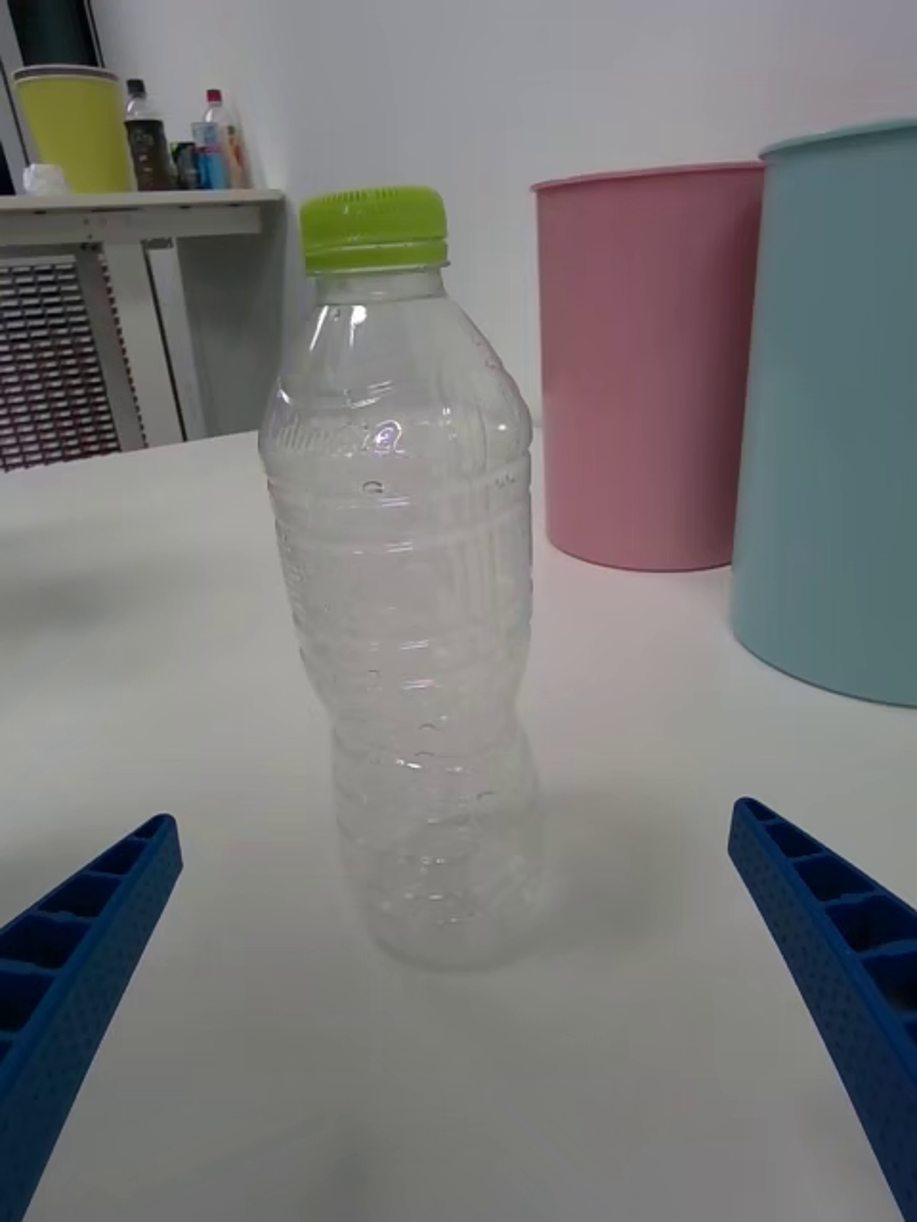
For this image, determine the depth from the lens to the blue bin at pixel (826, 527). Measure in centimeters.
The distance from the camera to the blue bin at pixel (826, 527) is 31.2 cm.
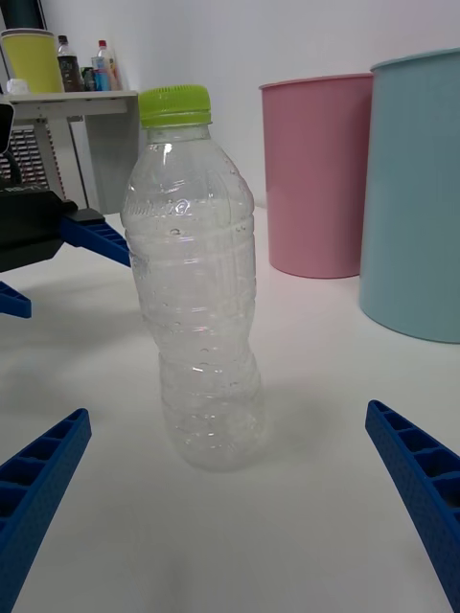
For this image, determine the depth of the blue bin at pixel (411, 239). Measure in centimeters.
The distance from the camera to the blue bin at pixel (411, 239) is 30.9 cm.
